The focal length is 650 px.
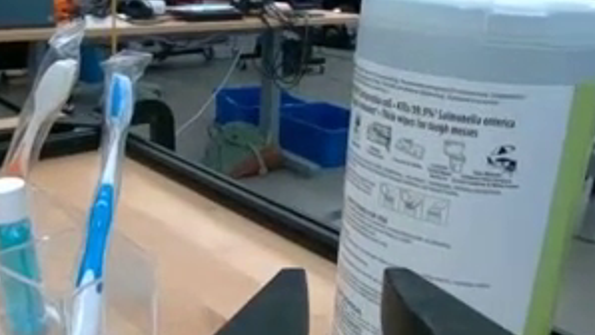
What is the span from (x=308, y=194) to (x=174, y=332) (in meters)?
2.532

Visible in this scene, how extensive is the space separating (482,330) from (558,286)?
0.224 m

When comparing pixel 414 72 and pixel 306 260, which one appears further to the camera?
pixel 306 260

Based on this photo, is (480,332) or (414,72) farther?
(414,72)

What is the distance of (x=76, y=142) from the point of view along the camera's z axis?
2.325ft

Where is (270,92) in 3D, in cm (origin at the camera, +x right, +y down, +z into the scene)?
(-13.6, -36.9, 322.0)

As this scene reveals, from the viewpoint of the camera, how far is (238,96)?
11.474 ft

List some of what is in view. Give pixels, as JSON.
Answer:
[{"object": "clear cup", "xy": [40, 290]}]

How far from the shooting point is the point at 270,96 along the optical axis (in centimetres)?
322.4

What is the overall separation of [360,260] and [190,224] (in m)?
0.281

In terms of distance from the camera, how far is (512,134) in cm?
24.5

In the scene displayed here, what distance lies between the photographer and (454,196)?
0.256 meters

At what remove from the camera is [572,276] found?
7.736 feet

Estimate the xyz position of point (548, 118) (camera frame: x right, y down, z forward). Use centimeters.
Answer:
(9.3, -1.8, 24.5)

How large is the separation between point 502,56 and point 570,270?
7.813 ft

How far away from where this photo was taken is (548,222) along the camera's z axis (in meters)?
0.262

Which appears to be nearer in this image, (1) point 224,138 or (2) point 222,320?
(2) point 222,320

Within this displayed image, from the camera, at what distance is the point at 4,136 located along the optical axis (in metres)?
0.687
